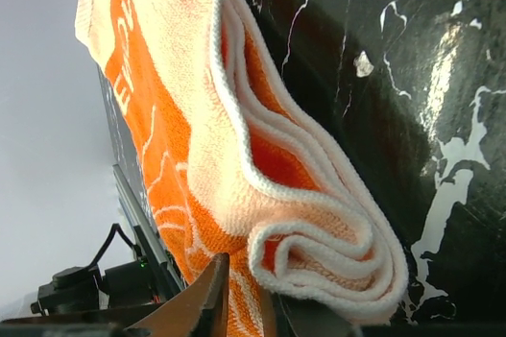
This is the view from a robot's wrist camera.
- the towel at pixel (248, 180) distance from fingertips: 4.8 centimetres
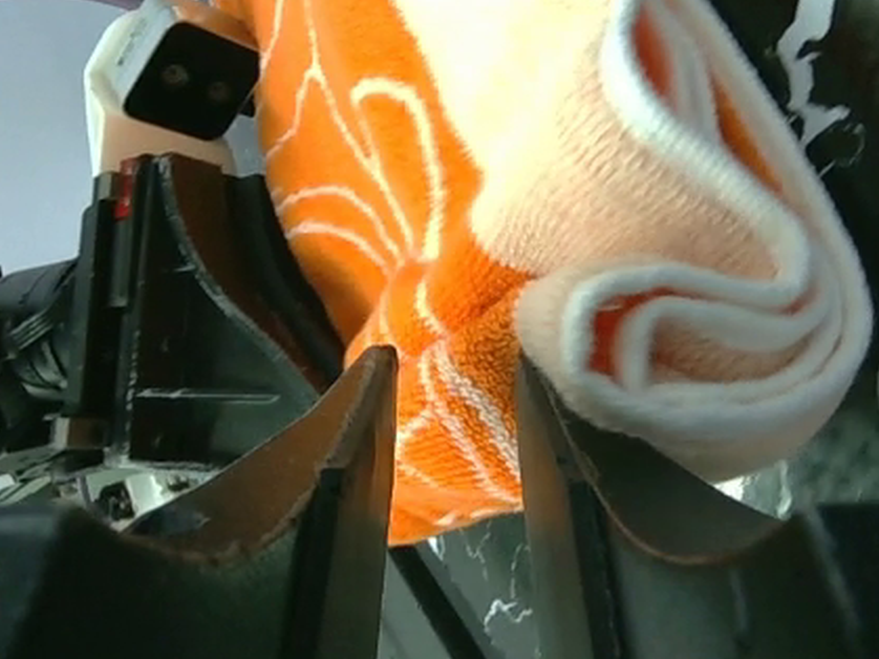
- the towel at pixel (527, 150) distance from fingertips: 4.9 centimetres
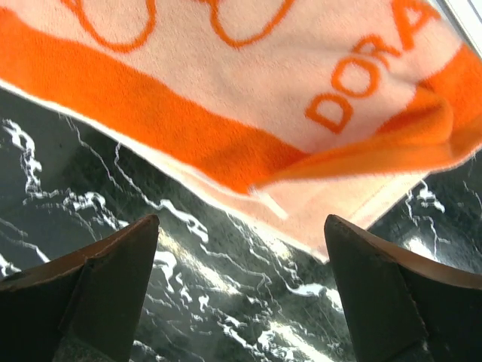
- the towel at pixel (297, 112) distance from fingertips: 8.1 centimetres
